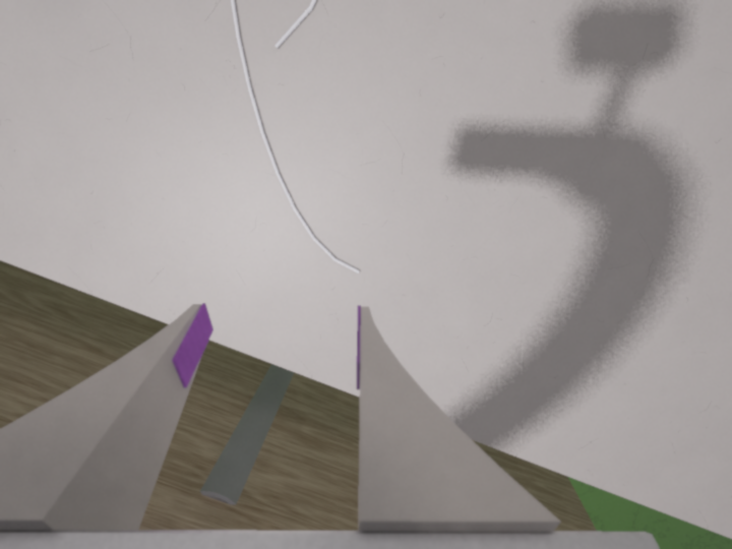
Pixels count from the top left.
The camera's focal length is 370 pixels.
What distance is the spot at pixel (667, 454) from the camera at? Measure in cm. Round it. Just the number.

43

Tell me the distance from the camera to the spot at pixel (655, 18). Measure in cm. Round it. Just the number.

30

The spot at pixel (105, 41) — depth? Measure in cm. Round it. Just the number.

33

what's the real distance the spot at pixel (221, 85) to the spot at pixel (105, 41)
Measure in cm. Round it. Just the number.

11

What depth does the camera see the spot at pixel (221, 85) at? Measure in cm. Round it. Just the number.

34

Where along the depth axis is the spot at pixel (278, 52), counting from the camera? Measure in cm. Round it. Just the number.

33

